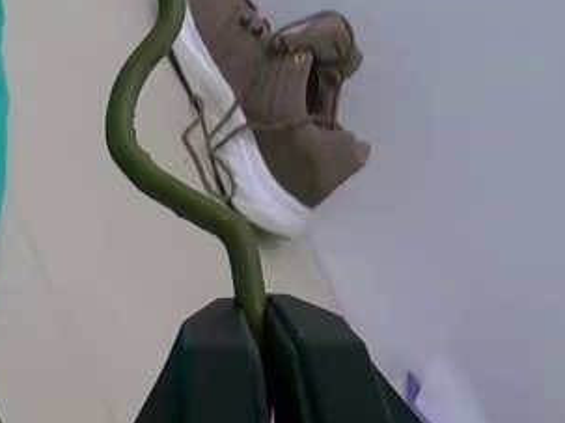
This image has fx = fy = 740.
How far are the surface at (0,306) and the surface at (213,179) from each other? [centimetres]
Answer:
27.6 centimetres.
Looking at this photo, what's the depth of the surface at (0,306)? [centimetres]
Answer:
30.3 centimetres.
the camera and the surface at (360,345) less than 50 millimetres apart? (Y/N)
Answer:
N.
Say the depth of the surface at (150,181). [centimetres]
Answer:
10.3 centimetres.
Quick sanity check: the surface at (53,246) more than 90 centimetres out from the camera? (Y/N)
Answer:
N.
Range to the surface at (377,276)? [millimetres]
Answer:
676 millimetres.
